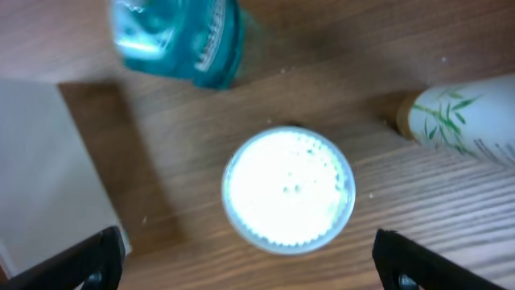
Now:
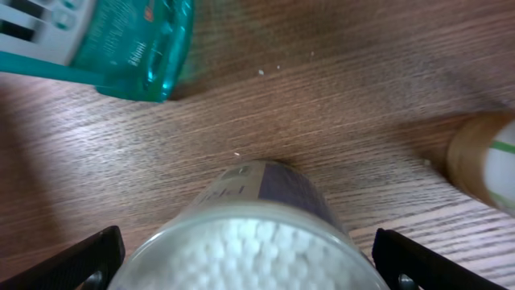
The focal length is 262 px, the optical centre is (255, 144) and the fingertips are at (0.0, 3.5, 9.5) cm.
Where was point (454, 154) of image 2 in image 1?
[398, 115]
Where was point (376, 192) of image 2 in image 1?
[354, 141]
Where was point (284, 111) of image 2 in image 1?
[297, 94]
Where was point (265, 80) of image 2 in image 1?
[285, 75]
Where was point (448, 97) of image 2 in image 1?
[395, 82]
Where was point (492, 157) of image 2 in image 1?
[411, 112]
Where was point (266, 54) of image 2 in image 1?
[286, 60]
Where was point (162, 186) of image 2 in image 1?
[223, 143]
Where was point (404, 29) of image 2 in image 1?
[367, 43]
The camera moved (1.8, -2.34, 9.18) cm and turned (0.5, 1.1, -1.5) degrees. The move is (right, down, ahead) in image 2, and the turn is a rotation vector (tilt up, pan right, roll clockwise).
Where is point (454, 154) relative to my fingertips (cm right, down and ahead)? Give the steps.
Match in image 1: (398, 115)
Lens distortion: small
Without the rotation = (398, 115) rotated by (-0.5, -1.1, 1.5) degrees = (392, 121)
Disparity in x = 392 - 454 = -62 px
Pixels from centre = 392 - 255 = 137 px
Depth = (focal length * move right - pixels from centre * move ahead) / disparity = (262 * 1.8 - 137 * 9.18) / (-62) = (471.6 - 1257.66) / (-62) = -786.06 / (-62) = 12.7 cm
Right of the camera: about 9.8 cm
Down from the camera: about 0.5 cm
From the fingertips = (right, down, depth) - fingertips = (9.8, 0.5, 12.7) - (0.0, 3.5, 9.5) = (9.8, -3.0, 3.2) cm
Is that point where the fingertips would close? no
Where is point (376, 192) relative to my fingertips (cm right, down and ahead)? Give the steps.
Match in image 1: (354, 141)
Lens distortion: small
Without the rotation = (354, 141) rotated by (-0.5, -1.1, 1.5) degrees = (348, 146)
Disparity in y = 146 - 192 = -46 px
Pixels from centre = 146 - 144 = 2 px
Depth = (focal length * move down - pixels from centre * move ahead) / disparity = (262 * (-2.34) - 2 * 9.18) / (-46) = (-613.08 - 18.36) / (-46) = -631.44 / (-46) = 13.7 cm
Right of the camera = (x - centre x) * depth / focal length = (376 - 255) * 13.7 / 262 = 6.3 cm
Down from the camera = (y - centre y) * depth / focal length = (192 - 144) * 13.7 / 262 = 2.5 cm
From the fingertips = (right, down, depth) - fingertips = (6.3, 2.5, 13.7) - (0.0, 3.5, 9.5) = (6.3, -1.0, 4.2) cm
Is that point where the fingertips would close? no
